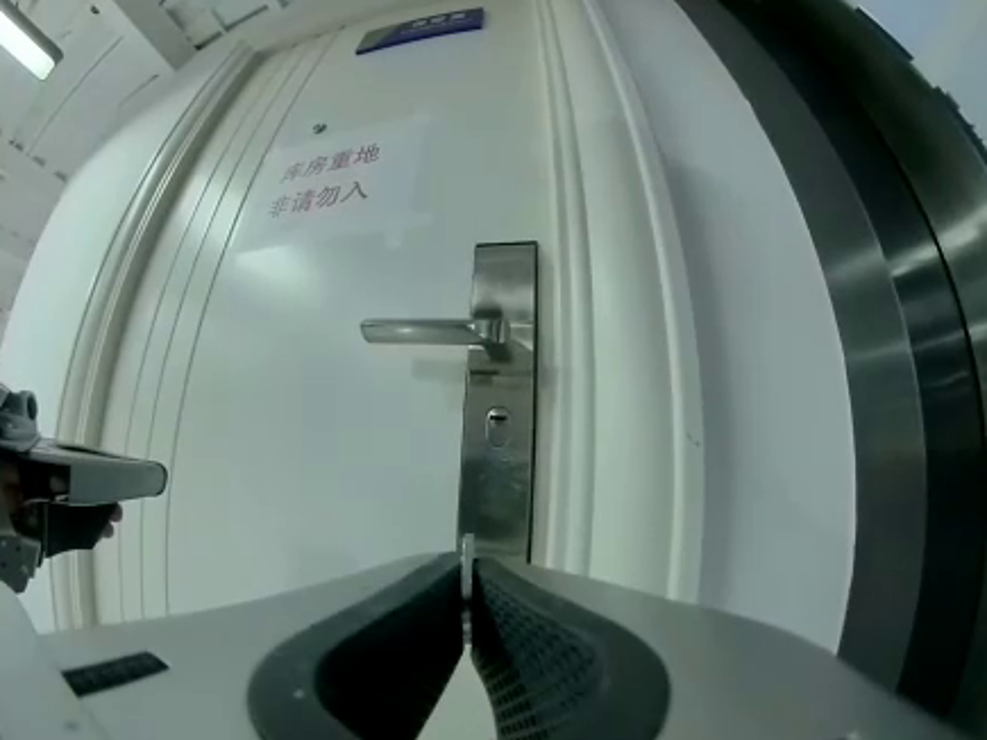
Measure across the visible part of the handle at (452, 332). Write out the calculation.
Physical size ≈ 13.2 cm
Opposite edges: (361, 332), (507, 332)
Size in pixels = 507 − 361 = 146 px
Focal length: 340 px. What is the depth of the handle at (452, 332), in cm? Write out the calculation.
Distance from the camera = focal length × physical size ÷ size in pixels = 340 × 13.2 ÷ 146 = 30.7 cm
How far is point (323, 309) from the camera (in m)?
0.400
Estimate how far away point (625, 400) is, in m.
0.271
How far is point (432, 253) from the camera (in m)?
0.392
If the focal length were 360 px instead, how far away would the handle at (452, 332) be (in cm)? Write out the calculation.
Distance from the camera = focal length × physical size ÷ size in pixels = 360 × 13.2 ÷ 146 = 32.5 cm
